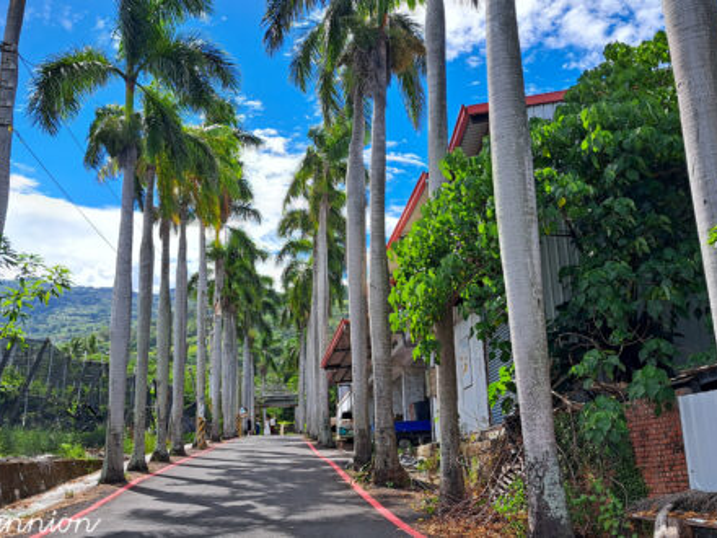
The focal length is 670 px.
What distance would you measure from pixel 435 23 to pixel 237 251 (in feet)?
96.2

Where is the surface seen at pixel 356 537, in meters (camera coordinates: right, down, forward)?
(-0.04, 3.51, 8.79)

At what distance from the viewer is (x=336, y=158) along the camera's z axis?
2447cm

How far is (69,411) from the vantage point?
2771cm

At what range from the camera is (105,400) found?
33.5m

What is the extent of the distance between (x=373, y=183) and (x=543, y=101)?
4.29 m

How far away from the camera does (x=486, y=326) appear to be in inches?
405

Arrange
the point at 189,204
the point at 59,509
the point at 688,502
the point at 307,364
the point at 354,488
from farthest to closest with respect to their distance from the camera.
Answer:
the point at 307,364 > the point at 189,204 > the point at 354,488 > the point at 59,509 > the point at 688,502

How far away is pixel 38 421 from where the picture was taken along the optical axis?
23.3 m

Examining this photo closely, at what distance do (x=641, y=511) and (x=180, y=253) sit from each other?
79.6 feet

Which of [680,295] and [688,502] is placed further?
[680,295]

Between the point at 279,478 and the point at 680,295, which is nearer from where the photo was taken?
the point at 680,295

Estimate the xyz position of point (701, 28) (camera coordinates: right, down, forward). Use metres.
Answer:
(3.09, -2.17, 6.16)

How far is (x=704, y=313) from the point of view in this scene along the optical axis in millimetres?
10342

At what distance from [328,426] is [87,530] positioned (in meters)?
22.3

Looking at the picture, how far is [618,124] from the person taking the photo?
9965 mm

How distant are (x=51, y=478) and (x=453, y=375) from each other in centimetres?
1062

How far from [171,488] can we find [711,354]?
1135 cm

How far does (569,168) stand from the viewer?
1026 centimetres

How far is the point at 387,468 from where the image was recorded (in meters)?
14.4

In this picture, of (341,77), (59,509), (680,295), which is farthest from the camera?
(341,77)

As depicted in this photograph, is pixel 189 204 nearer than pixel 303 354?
Yes

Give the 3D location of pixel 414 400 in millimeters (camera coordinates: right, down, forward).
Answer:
(2619, 6140, 31484)
